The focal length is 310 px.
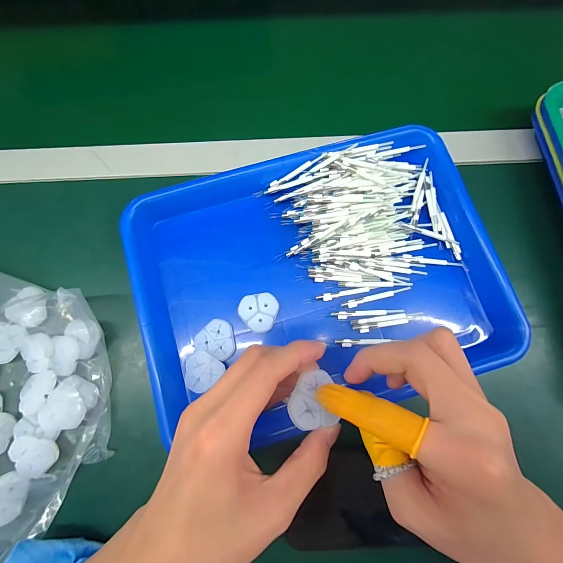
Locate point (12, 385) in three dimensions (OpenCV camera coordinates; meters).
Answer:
(-0.257, 0.099, 0.294)

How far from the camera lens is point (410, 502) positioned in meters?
0.16

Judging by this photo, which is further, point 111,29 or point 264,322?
point 111,29

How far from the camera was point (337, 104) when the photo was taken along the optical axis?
76.8 cm

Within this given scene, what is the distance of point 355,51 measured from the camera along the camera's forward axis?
2.205ft

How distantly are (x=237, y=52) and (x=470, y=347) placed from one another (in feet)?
2.45

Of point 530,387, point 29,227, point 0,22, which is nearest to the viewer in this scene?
point 530,387

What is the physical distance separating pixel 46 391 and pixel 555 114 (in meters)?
0.55

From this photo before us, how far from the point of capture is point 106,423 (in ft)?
0.91

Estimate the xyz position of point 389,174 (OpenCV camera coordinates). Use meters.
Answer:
(0.106, -0.104, 0.300)

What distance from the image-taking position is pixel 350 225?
0.921 ft

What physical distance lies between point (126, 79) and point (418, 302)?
0.77 meters

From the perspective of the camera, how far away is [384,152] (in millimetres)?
318

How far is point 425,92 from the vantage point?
671 mm

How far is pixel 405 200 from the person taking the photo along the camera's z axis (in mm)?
317

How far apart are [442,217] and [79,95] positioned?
2.534 feet

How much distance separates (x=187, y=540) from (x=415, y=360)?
15.2 cm

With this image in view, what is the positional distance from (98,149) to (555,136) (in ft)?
1.56

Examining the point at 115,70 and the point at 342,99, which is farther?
the point at 342,99

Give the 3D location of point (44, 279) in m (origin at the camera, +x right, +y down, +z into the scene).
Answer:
(-0.234, -0.002, 0.304)

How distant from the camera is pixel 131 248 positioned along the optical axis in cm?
28.6

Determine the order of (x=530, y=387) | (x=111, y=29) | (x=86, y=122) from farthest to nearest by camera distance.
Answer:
(x=86, y=122) > (x=111, y=29) > (x=530, y=387)

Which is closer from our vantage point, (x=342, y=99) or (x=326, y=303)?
(x=326, y=303)
